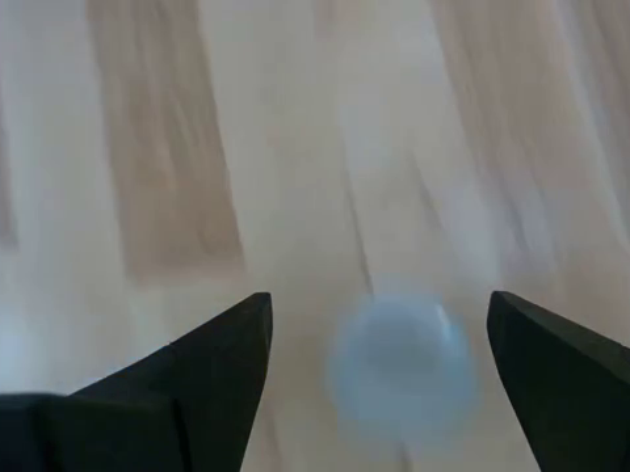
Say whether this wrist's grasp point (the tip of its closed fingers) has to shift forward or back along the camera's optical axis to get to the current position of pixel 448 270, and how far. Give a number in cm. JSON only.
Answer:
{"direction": "forward", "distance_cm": 3.7}

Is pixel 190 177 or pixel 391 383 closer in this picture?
pixel 391 383

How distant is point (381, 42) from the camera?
157 millimetres

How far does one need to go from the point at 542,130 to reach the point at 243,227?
0.112 meters

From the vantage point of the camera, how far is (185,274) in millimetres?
162

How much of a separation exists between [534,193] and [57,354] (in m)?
0.186

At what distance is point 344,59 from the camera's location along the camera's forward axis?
159 mm

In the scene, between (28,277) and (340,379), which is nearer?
(340,379)

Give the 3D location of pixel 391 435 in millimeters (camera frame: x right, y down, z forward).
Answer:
(26, 68, 143)

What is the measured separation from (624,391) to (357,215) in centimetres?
10.3

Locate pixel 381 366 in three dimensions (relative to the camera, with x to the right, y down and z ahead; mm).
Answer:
(23, 45, 145)

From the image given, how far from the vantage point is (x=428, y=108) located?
0.152 m

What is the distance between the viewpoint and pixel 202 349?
7.4cm

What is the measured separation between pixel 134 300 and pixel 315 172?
0.084 metres

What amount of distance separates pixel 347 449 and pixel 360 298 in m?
0.052

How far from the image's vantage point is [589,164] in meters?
0.139

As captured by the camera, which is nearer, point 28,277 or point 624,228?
point 624,228

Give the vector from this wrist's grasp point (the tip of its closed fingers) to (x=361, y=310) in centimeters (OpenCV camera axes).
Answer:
(-0.2, 0.7, 4.1)

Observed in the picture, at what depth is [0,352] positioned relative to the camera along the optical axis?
0.172m

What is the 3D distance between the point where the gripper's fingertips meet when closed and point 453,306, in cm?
4.6

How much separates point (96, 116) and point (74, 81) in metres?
0.018

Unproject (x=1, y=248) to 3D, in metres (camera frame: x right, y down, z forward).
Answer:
(-0.124, 0.005, 0.177)

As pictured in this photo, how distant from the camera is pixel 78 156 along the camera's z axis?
175 millimetres

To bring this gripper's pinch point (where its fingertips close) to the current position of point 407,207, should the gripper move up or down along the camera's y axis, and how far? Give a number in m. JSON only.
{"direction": "up", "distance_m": 0.029}

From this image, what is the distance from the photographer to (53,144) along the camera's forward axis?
0.583 ft
